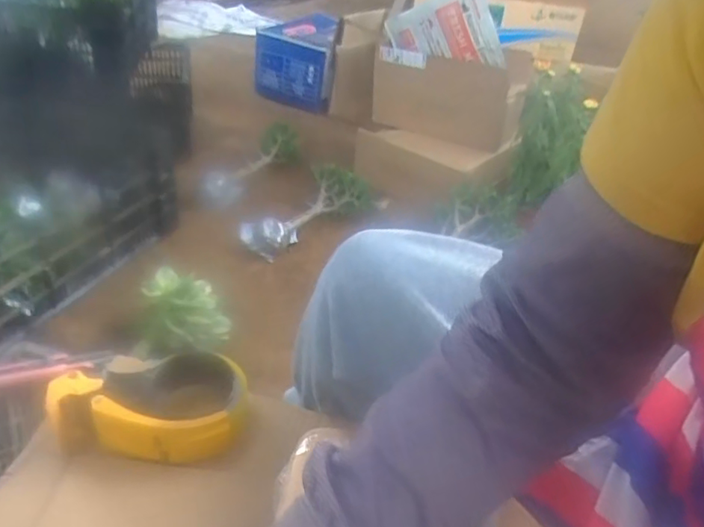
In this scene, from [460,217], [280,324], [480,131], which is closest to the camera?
[460,217]

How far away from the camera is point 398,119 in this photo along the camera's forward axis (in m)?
1.614

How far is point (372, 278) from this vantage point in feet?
1.590

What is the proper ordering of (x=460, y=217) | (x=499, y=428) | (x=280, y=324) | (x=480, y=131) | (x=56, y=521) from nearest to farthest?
(x=499, y=428) → (x=56, y=521) → (x=460, y=217) → (x=280, y=324) → (x=480, y=131)

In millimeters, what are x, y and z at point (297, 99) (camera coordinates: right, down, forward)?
(-208, -620, 2200)

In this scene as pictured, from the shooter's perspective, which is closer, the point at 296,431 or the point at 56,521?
the point at 56,521

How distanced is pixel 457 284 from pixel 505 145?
4.332 feet

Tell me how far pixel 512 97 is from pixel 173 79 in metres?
0.954

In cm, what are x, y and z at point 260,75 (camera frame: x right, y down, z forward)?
(-32.7, -67.5, 207.9)

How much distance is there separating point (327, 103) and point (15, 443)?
181.0cm

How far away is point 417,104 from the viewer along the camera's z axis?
160.5 centimetres

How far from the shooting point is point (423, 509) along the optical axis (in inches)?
12.27

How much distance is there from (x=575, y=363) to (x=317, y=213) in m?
1.178

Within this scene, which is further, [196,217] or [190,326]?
[196,217]

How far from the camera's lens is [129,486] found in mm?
521

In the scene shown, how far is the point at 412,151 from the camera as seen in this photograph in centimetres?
157.5

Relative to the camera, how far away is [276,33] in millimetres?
2078

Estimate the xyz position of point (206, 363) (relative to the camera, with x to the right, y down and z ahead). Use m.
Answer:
(-0.148, 0.102, 0.593)

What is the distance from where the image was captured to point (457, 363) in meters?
0.329

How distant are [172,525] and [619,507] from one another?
1.164 ft

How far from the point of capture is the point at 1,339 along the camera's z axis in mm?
974

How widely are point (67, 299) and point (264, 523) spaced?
2.467 ft

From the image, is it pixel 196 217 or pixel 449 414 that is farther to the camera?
pixel 196 217
